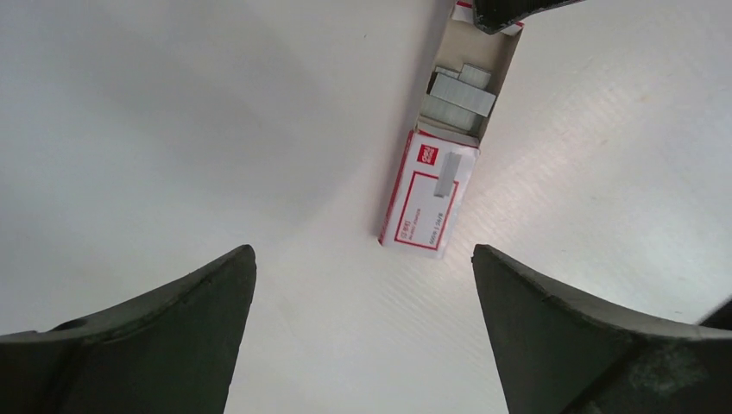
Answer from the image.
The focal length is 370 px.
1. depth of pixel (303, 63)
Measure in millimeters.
Somewhere near 197 millimeters.
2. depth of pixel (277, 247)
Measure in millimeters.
Somewhere near 227 millimeters.
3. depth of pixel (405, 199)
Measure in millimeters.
Somewhere near 213 millimeters.
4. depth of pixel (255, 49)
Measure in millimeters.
Somewhere near 193 millimeters.
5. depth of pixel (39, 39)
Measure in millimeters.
Somewhere near 186 millimeters.
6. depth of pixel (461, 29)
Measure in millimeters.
Somewhere near 196 millimeters.
